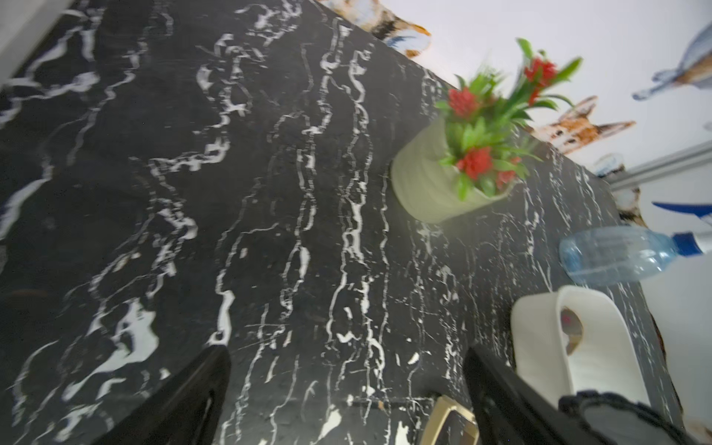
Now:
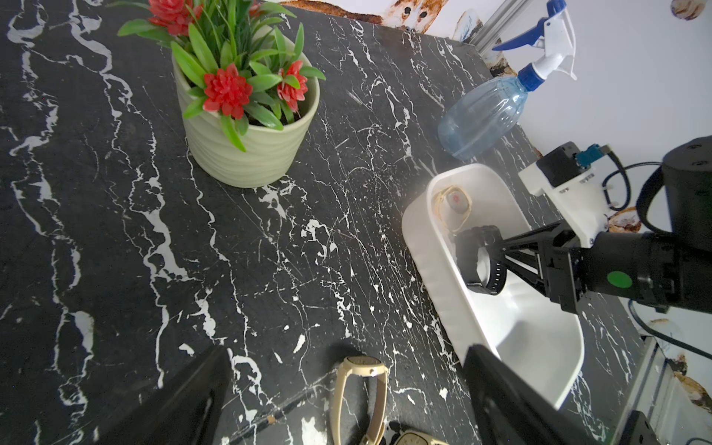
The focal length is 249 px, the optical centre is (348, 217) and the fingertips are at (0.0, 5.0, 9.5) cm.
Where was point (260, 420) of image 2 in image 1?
[374, 400]
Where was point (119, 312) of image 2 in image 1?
[322, 261]
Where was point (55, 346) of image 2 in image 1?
[288, 262]
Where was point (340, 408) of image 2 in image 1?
[435, 436]
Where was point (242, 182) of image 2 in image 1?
[415, 213]
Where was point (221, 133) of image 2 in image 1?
[447, 182]
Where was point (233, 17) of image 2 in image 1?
[503, 120]
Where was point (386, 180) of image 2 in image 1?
[507, 265]
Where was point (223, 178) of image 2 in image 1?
[406, 204]
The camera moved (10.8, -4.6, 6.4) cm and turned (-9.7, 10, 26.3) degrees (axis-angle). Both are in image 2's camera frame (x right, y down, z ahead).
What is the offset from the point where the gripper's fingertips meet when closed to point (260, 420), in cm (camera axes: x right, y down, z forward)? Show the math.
Same point in image 1: (374, 400)
Lens distortion: small
Without the rotation = (374, 400) rotated by (9.7, -10, -26.3) degrees = (392, 322)
Parallax in x = 392 − 260 = 132 px
Pixels from centre = 392 − 348 = 44 px
Depth = (focal length × move right − pixels from centre × move ahead) ÷ parallax = (249 × 10.8 − 44 × 6.4) ÷ 132 = (2689.2 − 281.6) ÷ 132 = 2407.6 ÷ 132 = 18.2 cm
Right of the camera ≈ -6.5 cm
Down from the camera ≈ 13.9 cm
Offset = (right, down, depth) − fingertips = (-6.5, 13.9, 18.2) − (0.0, 5.0, 9.5) = (-6.5, 8.9, 8.7) cm
Would the fingertips close on that exact spot? no
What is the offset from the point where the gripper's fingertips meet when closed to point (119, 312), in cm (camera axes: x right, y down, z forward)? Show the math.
Same point in image 1: (322, 261)
Lens distortion: small
Without the rotation = (322, 261) rotated by (9.7, -10, -26.3) degrees = (292, 237)
Parallax in x = 292 − 119 = 173 px
Pixels from centre = 292 − 348 = -56 px
Depth = (focal length × move right − pixels from centre × move ahead) ÷ parallax = (249 × 10.8 − (-56) × 6.4) ÷ 173 = (2689.2 − (-358.4)) ÷ 173 = 3047.6 ÷ 173 = 17.6 cm
Right of the camera ≈ -16.2 cm
Down from the camera ≈ 6.3 cm
Offset = (right, down, depth) − fingertips = (-16.2, 6.3, 17.6) − (0.0, 5.0, 9.5) = (-16.2, 1.3, 8.1) cm
Would the fingertips close on that exact spot? no
